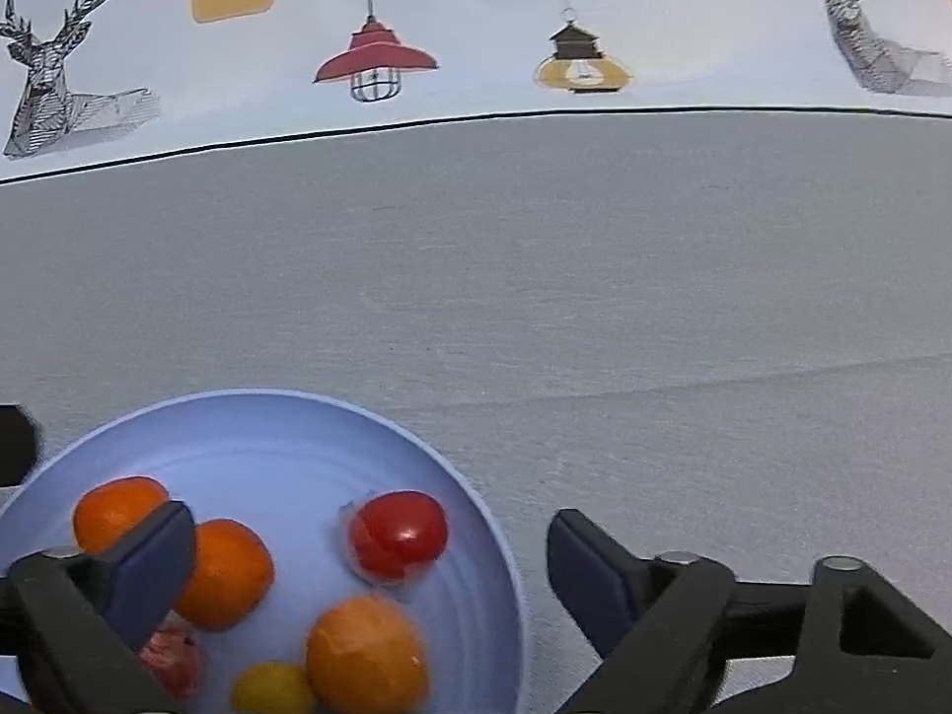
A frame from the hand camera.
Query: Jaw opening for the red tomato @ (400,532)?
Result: 3.3 centimeters
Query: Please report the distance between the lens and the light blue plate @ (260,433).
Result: 27.3 centimeters
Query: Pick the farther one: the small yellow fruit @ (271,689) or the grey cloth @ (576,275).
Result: the grey cloth
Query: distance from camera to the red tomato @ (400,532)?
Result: 22.6 centimeters
